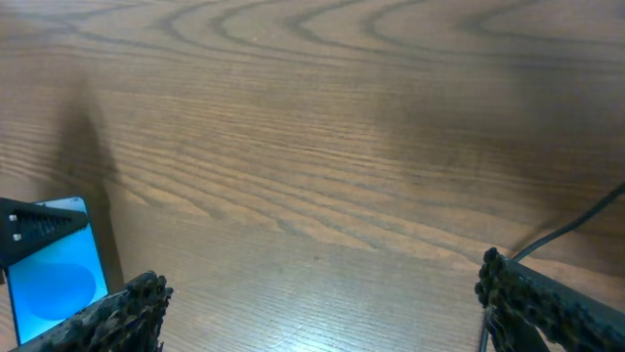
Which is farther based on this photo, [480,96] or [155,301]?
[480,96]

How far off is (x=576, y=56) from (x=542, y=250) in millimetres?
186

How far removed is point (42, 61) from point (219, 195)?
1.343 feet

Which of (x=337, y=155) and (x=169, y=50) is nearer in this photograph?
(x=337, y=155)

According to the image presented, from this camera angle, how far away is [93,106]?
44.1 centimetres

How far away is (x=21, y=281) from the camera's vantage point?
291mm

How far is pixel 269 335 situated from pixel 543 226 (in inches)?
10.26

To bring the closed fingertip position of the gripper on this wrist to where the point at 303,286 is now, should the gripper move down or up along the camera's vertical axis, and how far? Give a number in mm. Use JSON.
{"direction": "down", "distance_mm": 72}

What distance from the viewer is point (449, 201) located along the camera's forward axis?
288 mm

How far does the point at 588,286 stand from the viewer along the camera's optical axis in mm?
245

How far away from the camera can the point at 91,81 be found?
456 millimetres

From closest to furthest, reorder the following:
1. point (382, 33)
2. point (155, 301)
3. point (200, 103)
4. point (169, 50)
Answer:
point (155, 301) → point (382, 33) → point (200, 103) → point (169, 50)

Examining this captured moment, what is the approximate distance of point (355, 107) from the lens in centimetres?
33.7

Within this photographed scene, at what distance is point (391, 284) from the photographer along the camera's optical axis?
28.2 centimetres

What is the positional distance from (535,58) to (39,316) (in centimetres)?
52.5

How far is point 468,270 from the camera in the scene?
269 millimetres

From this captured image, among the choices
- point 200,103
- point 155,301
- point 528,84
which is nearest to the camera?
point 155,301

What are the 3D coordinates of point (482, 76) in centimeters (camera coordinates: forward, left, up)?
(31.1, -17.1, 9.7)

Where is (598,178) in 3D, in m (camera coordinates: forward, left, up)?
(0.263, -0.242, -0.003)

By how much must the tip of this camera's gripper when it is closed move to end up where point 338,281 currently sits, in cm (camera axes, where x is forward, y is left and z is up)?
(20.0, -2.7, -6.4)

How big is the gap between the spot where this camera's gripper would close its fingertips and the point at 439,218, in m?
0.225

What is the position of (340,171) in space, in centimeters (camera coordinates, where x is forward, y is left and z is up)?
(32.2, -3.1, 0.3)

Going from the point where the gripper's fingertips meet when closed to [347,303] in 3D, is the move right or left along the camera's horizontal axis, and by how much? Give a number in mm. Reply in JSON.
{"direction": "right", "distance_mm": 34}

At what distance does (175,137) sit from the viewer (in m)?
0.388

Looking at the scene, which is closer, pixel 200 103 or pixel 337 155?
pixel 337 155

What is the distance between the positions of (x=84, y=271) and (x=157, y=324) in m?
0.281

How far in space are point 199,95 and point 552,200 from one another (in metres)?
0.388
